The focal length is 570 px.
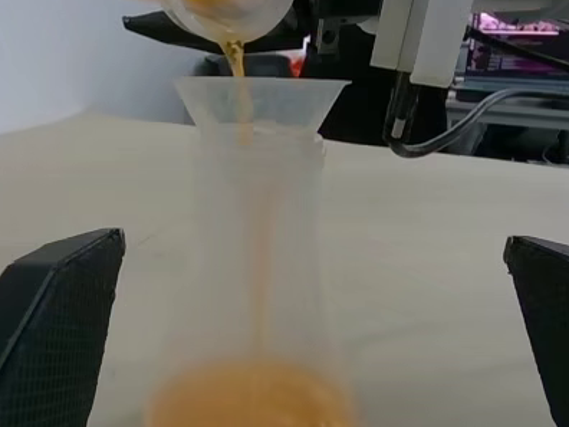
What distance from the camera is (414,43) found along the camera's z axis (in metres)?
0.191

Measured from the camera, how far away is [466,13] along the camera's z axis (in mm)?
185

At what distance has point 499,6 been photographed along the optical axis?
0.857ft

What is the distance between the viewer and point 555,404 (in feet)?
0.281

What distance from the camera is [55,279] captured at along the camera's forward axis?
7.1 centimetres

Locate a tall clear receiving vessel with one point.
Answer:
[255, 288]

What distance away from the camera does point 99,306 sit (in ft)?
0.287

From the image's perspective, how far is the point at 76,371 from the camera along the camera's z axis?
0.251 ft

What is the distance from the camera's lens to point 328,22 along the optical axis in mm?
227

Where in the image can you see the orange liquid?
(243, 85)
